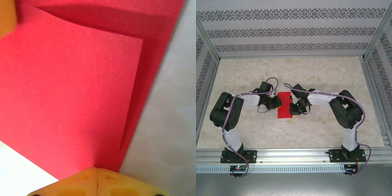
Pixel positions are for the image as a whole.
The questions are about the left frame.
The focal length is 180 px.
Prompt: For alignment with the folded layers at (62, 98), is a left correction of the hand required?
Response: yes

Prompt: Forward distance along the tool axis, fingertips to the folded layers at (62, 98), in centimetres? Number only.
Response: 0.8

